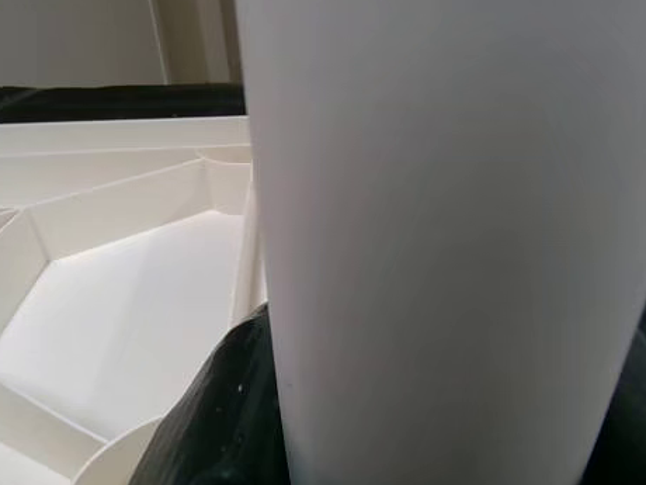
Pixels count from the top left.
point <13, 454> observed depth: 171 mm
point <228, 380> observed depth: 65 mm
point <577, 453> observed depth: 55 mm
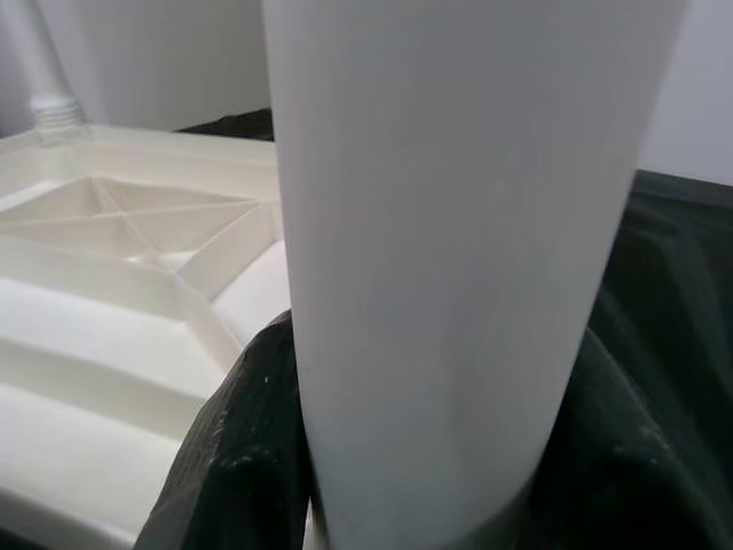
point <320, 482> observed depth: 62 mm
point <414, 314> observed depth: 51 mm
point <234, 416> observed depth: 58 mm
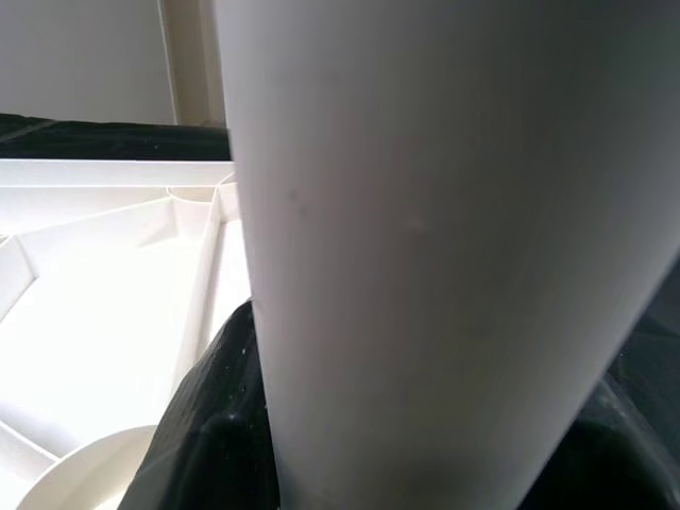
point <302, 29> observed depth: 45 mm
point <537, 309> observed depth: 54 mm
point <407, 123> observed depth: 45 mm
